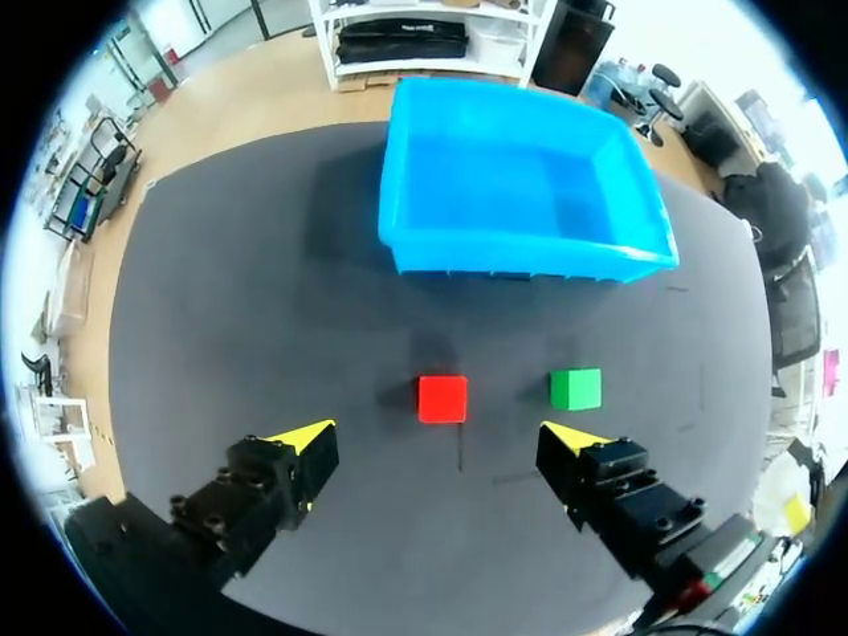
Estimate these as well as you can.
**Question:** Considering the gripper fingers open to 1.2 cm, is the red cube at (443, 394) too wide to fit between them? Format: JSON
**Answer:** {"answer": true}

**Question:** Could you check if the green cube at (575, 387) is to the left or right of the red cube at (443, 394) in this image? Format: JSON
**Answer:** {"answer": "right"}

**Question:** How should the blue plastic box at (508, 179) be displaced, using the camera's left/right, up/down and forward/back directions, so that it sits where the green cube at (575, 387) is? I need it in cm. Count right and down and forward as positive. Format: JSON
**Answer:** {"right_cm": 3.1, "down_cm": 18.0, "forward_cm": -5.4}

**Question:** If you start at the blue plastic box at (508, 179) and move toward the red cube at (443, 394) in the picture, do you go down or up? Format: JSON
**Answer:** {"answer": "down"}

